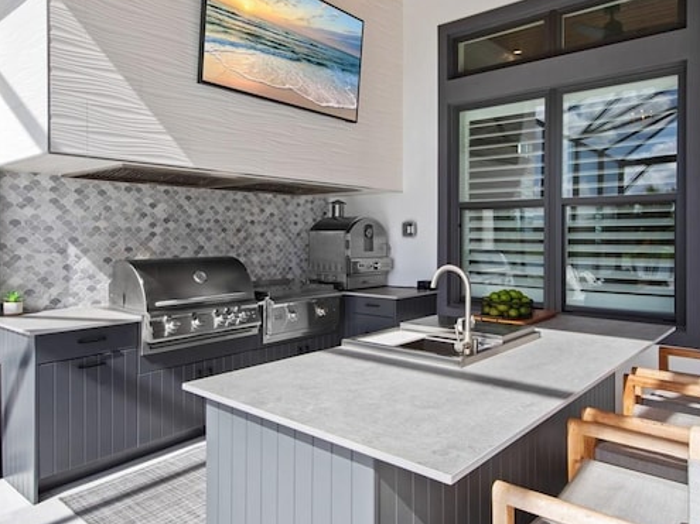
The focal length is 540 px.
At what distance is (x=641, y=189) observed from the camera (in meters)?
3.35

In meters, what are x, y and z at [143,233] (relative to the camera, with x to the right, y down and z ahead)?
(-1.34, -0.19, 3.63)

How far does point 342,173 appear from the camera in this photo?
402 cm

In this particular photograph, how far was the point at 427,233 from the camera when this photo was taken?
14.5 ft

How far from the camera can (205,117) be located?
314 centimetres

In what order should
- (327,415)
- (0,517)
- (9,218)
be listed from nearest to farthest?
1. (327,415)
2. (0,517)
3. (9,218)

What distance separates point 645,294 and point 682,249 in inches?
14.2

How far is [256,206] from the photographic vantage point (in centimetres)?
431

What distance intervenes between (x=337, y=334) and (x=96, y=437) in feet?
5.91

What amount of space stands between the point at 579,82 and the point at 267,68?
2055 millimetres

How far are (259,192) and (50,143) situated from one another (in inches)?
74.9

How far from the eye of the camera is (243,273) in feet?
11.8

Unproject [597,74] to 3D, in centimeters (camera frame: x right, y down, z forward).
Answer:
(162, -123, 345)

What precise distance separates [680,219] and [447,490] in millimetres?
2547

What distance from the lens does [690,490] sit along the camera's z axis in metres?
0.97

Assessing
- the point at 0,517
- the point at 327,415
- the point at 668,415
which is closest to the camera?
the point at 327,415

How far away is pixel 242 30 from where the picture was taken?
325cm

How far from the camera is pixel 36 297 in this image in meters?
3.19

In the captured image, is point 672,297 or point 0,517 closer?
point 0,517

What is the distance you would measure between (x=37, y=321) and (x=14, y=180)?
2.71ft

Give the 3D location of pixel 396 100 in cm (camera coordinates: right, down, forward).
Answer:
(40, -135, 453)

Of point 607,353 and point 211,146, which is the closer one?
point 607,353

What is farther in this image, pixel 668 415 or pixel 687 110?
pixel 687 110
